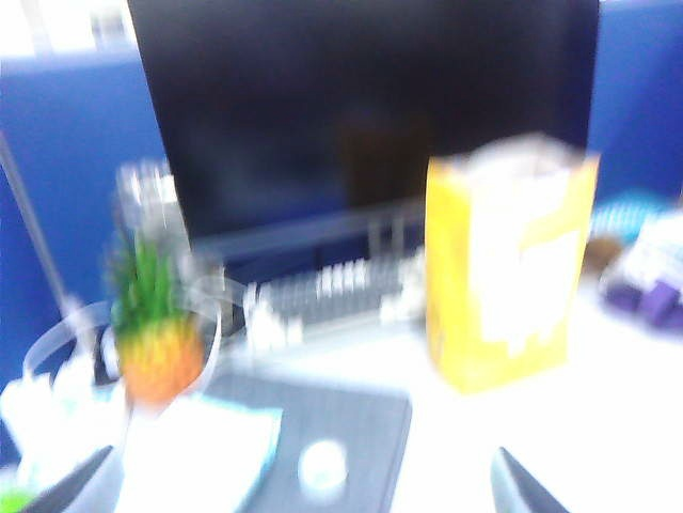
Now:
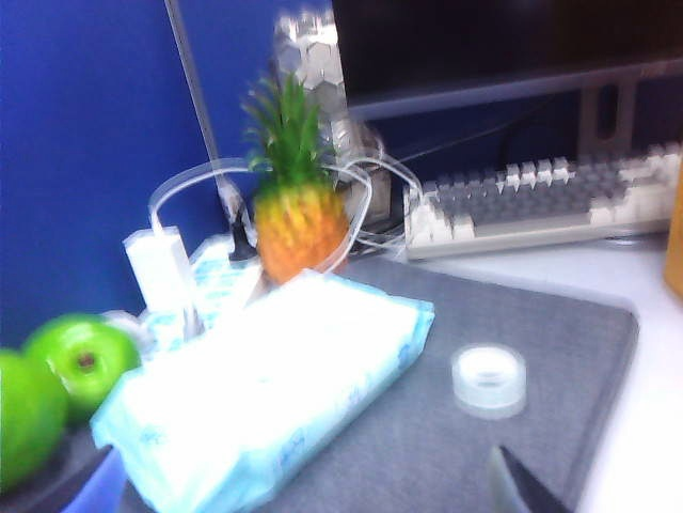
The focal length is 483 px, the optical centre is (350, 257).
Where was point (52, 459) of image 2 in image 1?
out of view
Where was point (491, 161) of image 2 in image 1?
[310, 264]
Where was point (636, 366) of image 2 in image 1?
[412, 436]
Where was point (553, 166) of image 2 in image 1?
[354, 273]
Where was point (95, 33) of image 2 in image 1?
out of view
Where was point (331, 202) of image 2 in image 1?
[186, 332]
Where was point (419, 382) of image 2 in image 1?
[276, 484]
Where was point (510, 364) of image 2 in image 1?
[335, 461]
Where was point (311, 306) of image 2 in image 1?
[186, 441]
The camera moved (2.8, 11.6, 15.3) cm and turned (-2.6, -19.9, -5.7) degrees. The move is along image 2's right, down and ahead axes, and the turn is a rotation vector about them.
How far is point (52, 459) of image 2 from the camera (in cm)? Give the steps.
Match in image 1: out of view, so can't triangulate
Estimated depth ≈ 29.8 cm
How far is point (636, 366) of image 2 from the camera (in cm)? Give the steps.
Match in image 1: (412, 436)
Lens distortion: small
Without the rotation = (412, 436) rotated by (2.6, 19.9, 5.7) degrees = (575, 443)
Shift in y = 443 − 366 = 77 px
Pixels from centre = 443 − 257 = 186 px
Depth = (focal length × move down − pixels from centre × move ahead) ÷ shift = (483 × 11.6 − 186 × 15.3) ÷ 77 = (5602.8 − 2845.8) ÷ 77 = 2757 ÷ 77 = 35.8 cm
